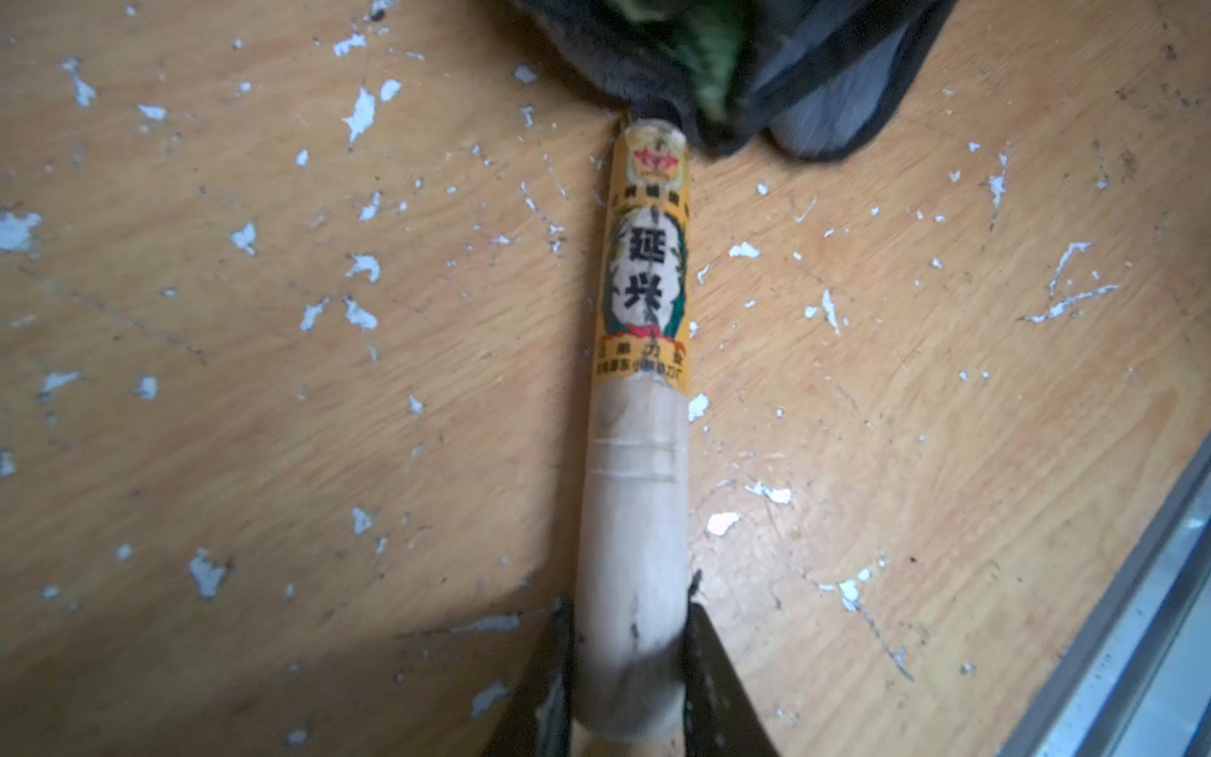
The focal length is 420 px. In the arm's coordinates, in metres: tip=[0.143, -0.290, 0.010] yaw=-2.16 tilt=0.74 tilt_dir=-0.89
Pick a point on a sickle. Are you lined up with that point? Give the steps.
Sickle: pixel (639, 499)
Going straight down, the gripper lands at: (620, 624)
Gap right in the image: about 0.001 m
Gap up in the image: about 0.026 m
Image right, in the arm's axes = (cos(yaw), sin(yaw)) = (cos(-2.16), sin(-2.16)) = (-0.556, -0.831)
Image up, in the arm's axes = (-sin(yaw), cos(yaw)) = (0.831, -0.556)
Move = gap right * image right + gap up * image up = 0.001 * (-0.556, -0.831) + 0.026 * (0.831, -0.556) = (0.021, -0.015) m
New position = tip + move = (0.143, -0.290) + (0.021, -0.015) = (0.164, -0.305) m
Distance to move = sqrt(0.021^2 + (-0.015)^2) = 0.026 m
Lined up (within 0.02 m)? 0.026 >= 0.02, so no
